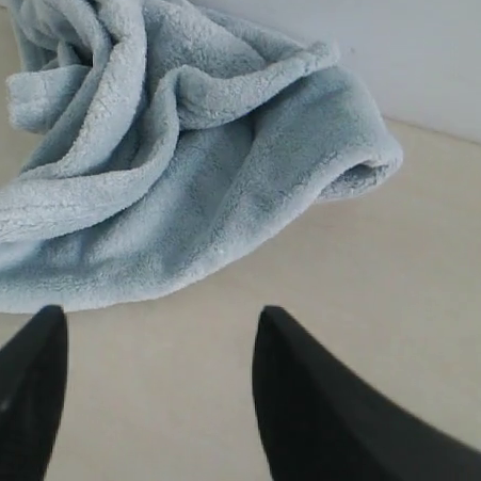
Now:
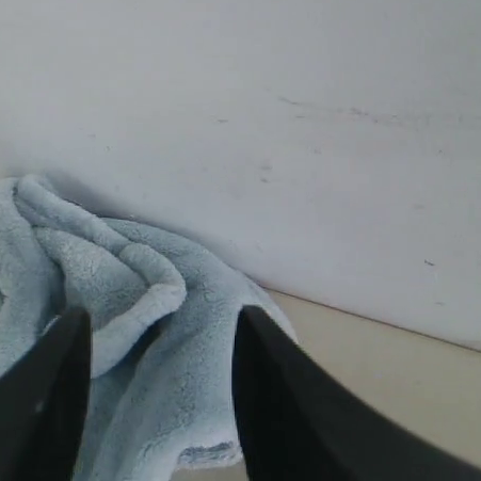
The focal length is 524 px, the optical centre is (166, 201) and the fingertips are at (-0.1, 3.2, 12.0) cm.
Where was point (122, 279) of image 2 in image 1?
[242, 47]
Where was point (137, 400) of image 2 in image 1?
[282, 138]
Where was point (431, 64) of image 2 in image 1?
out of view
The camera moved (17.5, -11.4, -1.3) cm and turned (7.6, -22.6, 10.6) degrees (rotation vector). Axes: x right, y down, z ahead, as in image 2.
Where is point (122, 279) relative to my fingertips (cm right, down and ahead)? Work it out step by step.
In image 1: (242, 47)
Lens distortion: small
With the camera's turn undone = (242, 47) rotated by (-7.6, 22.6, -10.6) degrees = (442, 72)
Disparity in x = 442 - 122 = 320 px
Pixels from centre = 442 - 166 = 276 px
Depth = (focal length × move right - pixels from centre × move ahead) / disparity = (524 × 17.5 - 276 × (-1.3)) / 320 = (9170 - (-358.8)) / 320 = 9528.8 / 320 = 29.8 cm
Right of the camera = (x - centre x) × depth / focal length = (122 - 166) × 29.8 / 524 = -2.5 cm
Down from the camera = (y - centre y) × depth / focal length = (279 - 201) × 29.8 / 524 = 4.4 cm
From the fingertips = (right, down, depth) - fingertips = (-2.5, 4.4, 29.8) - (-0.1, 3.2, 12.0) = (-2.4, 1.2, 17.8) cm
Between the fingers? no
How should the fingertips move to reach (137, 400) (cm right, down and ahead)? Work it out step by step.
In image 1: (282, 138)
Lens distortion: small
With the camera's turn undone = (282, 138) rotated by (-7.6, 22.6, -10.6) degrees = (519, 158)
Disparity in x = 519 - 137 = 382 px
Pixels from centre = 519 - 166 = 353 px
Depth = (focal length × move right - pixels from centre × move ahead) / disparity = (524 × 17.5 - 353 × (-1.3)) / 382 = (9170 - (-458.9)) / 382 = 9628.9 / 382 = 25.2 cm
Right of the camera = (x - centre x) × depth / focal length = (137 - 166) × 25.2 / 524 = -1.4 cm
Down from the camera = (y - centre y) × depth / focal length = (400 - 201) × 25.2 / 524 = 9.6 cm
From the fingertips = (right, down, depth) - fingertips = (-1.4, 9.6, 25.2) - (-0.1, 3.2, 12.0) = (-1.3, 6.4, 13.2) cm
Between the fingers? no
